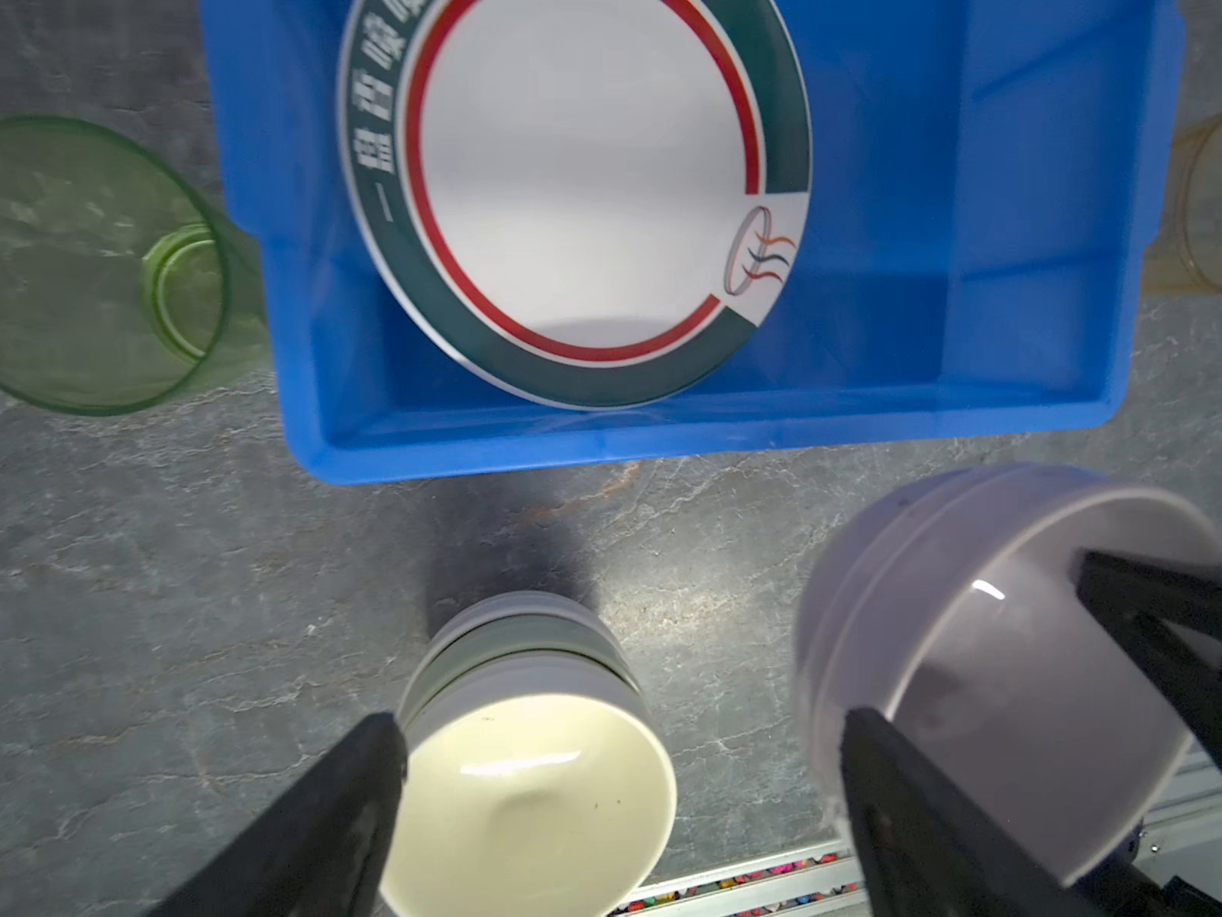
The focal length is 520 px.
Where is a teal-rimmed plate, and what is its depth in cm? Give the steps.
Location: (583, 159)
Opposite edges: (353, 205), (809, 205)
Span in the image = 809 - 353 = 456 px
True span ≈ 19.7 cm
Depth = focal length · true span / span in the image = 520 · 19.7 / 456 = 22.5 cm
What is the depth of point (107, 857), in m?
0.275
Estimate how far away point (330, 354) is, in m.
0.183
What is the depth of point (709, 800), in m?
0.352
